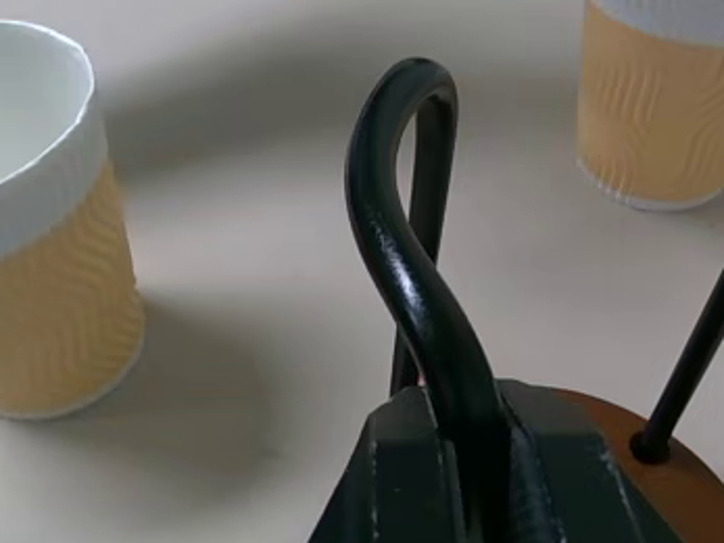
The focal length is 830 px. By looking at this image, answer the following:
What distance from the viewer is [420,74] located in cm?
10.6

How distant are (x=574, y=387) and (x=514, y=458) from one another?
6.39 inches

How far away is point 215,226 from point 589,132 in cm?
12.9

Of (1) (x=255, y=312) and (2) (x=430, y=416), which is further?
(1) (x=255, y=312)

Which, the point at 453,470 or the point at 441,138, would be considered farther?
the point at 441,138

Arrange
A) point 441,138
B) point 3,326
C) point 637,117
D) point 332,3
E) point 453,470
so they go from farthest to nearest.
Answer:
point 332,3 → point 637,117 → point 3,326 → point 441,138 → point 453,470

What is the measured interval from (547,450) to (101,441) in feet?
0.598

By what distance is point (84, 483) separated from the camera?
0.222 m

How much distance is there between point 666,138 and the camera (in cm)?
25.6

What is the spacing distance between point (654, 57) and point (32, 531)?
21.5cm

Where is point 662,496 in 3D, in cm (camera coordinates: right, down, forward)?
(7.4, 5.5, 19.8)

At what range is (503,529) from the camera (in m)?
0.083

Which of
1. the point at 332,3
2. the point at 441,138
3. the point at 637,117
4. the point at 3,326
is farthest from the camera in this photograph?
the point at 332,3

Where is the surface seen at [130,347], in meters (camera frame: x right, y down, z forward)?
(-0.066, 0.022, 0.236)

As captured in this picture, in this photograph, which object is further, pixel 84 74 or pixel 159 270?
pixel 159 270

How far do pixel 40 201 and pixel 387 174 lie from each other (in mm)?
113

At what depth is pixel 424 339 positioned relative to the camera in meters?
0.087

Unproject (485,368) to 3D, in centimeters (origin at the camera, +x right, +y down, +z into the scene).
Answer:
(1.3, 1.0, 8.6)

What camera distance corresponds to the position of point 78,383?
0.225 m

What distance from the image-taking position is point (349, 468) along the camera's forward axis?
7.6cm

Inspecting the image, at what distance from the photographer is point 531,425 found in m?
0.079

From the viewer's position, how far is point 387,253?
0.296 ft

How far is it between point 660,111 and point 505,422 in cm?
19.3
